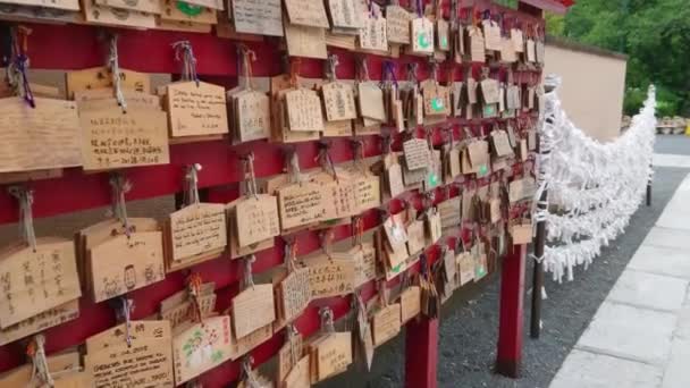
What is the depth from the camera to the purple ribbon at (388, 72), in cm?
166.6
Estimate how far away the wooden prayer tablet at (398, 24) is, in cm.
160.4
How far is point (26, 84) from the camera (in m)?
0.784
